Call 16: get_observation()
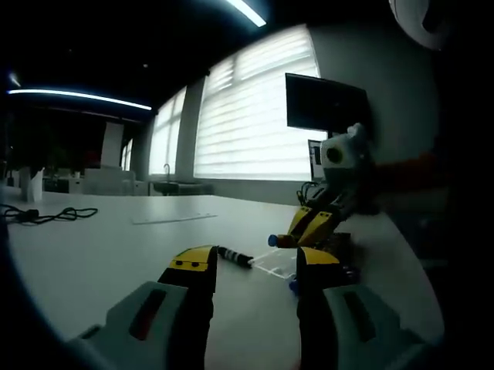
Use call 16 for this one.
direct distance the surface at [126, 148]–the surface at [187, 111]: 145 in
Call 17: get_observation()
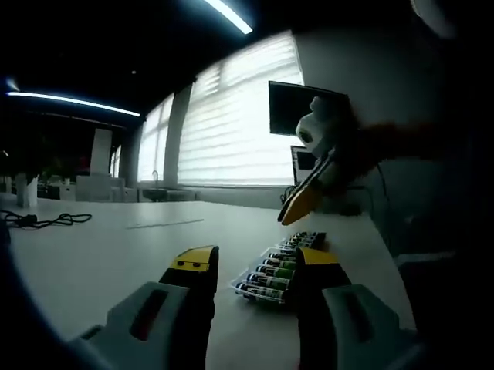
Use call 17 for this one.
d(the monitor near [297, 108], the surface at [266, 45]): 60 in
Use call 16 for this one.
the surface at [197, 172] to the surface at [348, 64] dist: 91 in
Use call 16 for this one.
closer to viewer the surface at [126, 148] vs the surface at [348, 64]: the surface at [348, 64]
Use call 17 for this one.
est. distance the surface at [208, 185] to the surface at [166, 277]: 76 in
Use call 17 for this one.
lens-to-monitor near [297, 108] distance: 39 in
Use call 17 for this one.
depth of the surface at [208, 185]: 77 in
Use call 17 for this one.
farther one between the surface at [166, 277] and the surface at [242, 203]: the surface at [242, 203]
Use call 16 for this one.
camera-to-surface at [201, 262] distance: 3 in
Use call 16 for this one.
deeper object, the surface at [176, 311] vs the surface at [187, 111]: the surface at [187, 111]
